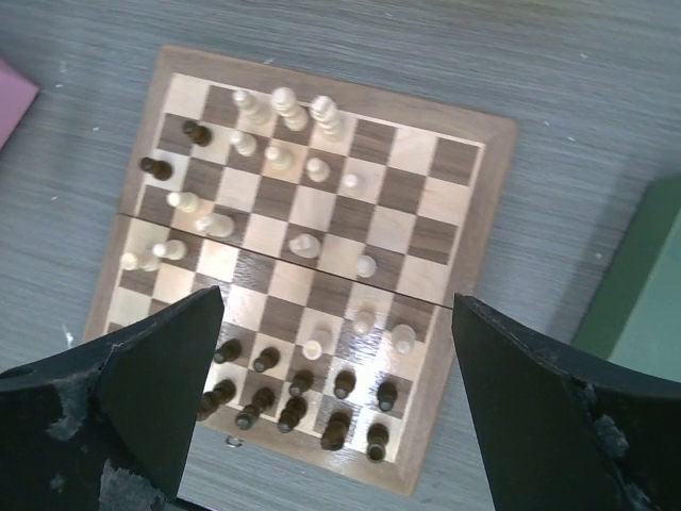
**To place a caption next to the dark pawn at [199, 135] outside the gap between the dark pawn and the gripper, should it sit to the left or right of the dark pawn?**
Left.

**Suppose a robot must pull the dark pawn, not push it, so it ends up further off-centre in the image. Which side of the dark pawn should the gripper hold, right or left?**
Left.

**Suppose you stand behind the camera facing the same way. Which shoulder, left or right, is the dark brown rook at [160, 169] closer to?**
Left.

